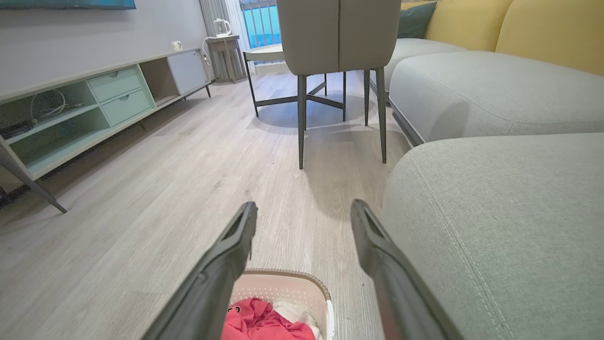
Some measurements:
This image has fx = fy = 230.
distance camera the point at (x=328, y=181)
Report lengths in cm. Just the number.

97.6

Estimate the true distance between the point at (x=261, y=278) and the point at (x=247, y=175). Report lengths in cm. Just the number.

66.9

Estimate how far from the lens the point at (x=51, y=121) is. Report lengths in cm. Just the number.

117.4

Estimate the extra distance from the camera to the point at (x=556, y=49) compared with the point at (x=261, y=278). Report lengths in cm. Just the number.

52.9

